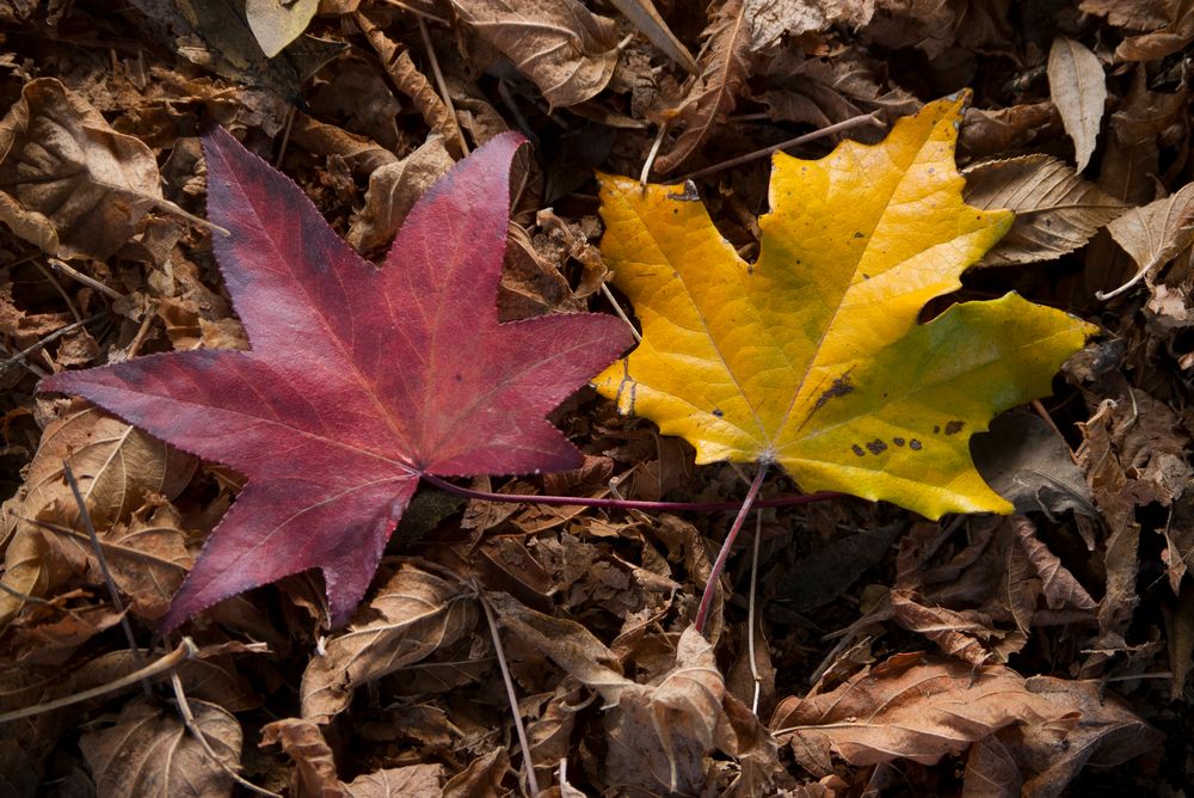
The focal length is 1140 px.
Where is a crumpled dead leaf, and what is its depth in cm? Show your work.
Location: (386, 638)
Edge pixels: (302, 701), (457, 587)
Apparent span = √((457 − 302)² + (701 − 587)²) = 192 px
Actual span ≈ 4.2 cm
Depth = focal length × actual span / apparent span = 1140 × 4.2 / 192 = 24.9 cm
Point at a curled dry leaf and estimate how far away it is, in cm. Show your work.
Location: (964, 718)
Edge pixels: (777, 711), (1157, 736)
Apparent span = √((1157 − 777)² + (736 − 711)²) = 381 px
Actual span ≈ 8.7 cm
Depth = focal length × actual span / apparent span = 1140 × 8.7 / 381 = 26.0 cm
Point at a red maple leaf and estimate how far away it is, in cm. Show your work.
Location: (355, 376)
Edge pixels: (164, 620), (498, 276)
Apparent span = √((498 − 164)² + (620 − 276)²) = 479 px
Actual span ≈ 10.0 cm
Depth = focal length × actual span / apparent span = 1140 × 10.0 / 479 = 23.8 cm
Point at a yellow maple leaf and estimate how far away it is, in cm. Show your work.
Location: (834, 324)
Edge pixels: (615, 284), (1063, 360)
Apparent span = √((1063 − 615)² + (360 − 284)²) = 454 px
Actual span ≈ 10.0 cm
Depth = focal length × actual span / apparent span = 1140 × 10.0 / 454 = 25.1 cm
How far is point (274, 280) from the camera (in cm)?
23.7
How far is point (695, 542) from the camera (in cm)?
26.6
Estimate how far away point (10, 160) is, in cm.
25.1
